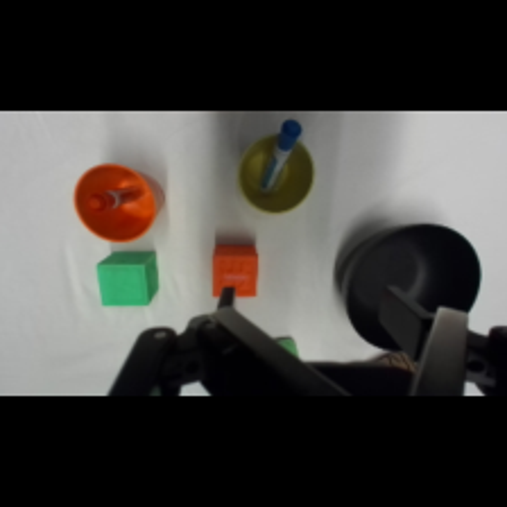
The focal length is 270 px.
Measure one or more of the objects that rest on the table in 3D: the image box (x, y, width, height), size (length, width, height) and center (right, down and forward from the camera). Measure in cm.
- orange cup: [75, 163, 90, 79], [8.0, 7.6, 11.9], [-14.3, -5.6, 29.5] cm
- green block: [97, 251, 61, 55], [6.0, 5.7, 5.1], [-15.5, 2.7, 35.2] cm

